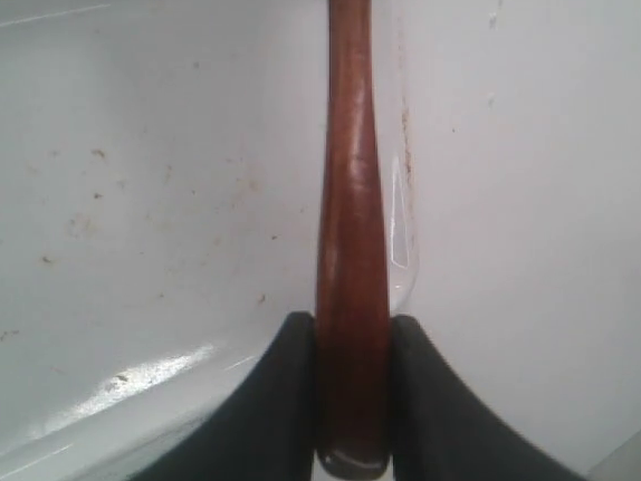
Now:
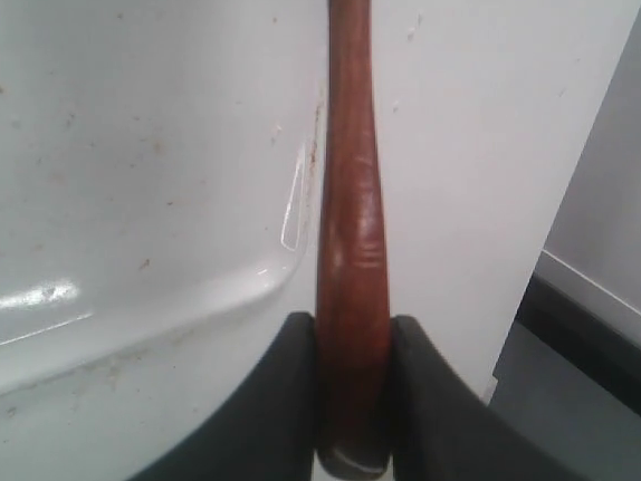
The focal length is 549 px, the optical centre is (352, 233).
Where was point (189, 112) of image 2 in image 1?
[276, 145]
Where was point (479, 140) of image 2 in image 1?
[595, 117]
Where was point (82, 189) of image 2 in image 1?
[190, 236]
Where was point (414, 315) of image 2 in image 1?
[557, 322]
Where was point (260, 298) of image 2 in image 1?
hidden
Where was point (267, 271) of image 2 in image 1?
hidden
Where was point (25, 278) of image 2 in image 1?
[153, 327]
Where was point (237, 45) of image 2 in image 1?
[311, 70]
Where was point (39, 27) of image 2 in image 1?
[126, 91]
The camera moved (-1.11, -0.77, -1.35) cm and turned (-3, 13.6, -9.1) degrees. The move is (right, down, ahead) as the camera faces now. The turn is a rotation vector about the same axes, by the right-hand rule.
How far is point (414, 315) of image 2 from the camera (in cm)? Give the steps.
Same point in image 1: (557, 322)
Lens distortion: small
Without the rotation = (557, 322) rotated by (3, -13.6, 9.1) degrees = (405, 308)
Shift in x = 405 − 414 = -9 px, too small to triangulate
Depth by eye ≈ 45.3 cm
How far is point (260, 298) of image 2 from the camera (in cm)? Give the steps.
Same point in image 1: hidden, so can't triangulate
Depth by eye ≈ 32.4 cm
